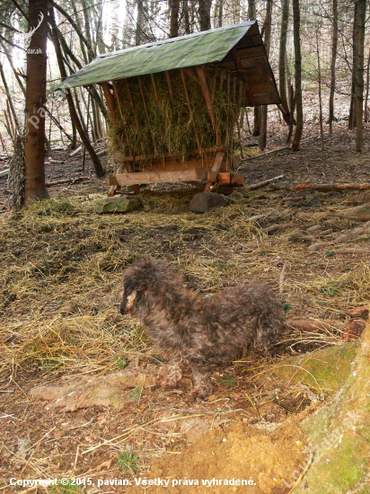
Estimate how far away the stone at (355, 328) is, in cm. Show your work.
Endpoints: (359, 319), (348, 341)
Real span ≈ 17.7 cm
Span in pixels = √((359 - 348)² + (341 - 319)²) = 25 px
Focal length ≈ 400 px
Distance from the camera = focal length · real span / span in pixels = 400 · 17.7 / 25 = 283.2 cm
